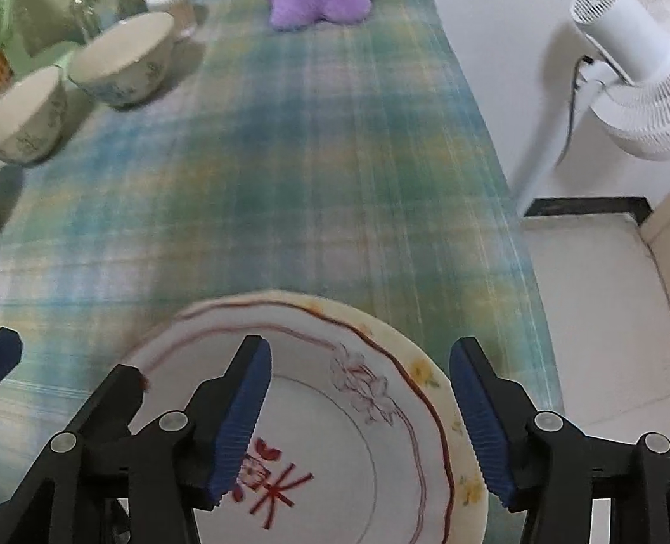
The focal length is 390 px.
the spot at (410, 242) depth estimate: 25.6 centimetres
the white floor fan near (653, 64) to the cream plate near (473, 502) dist: 56.2 centimetres
depth of the cream plate near (473, 502): 14.5 centimetres
the spot at (262, 349) camera depth: 11.7 centimetres
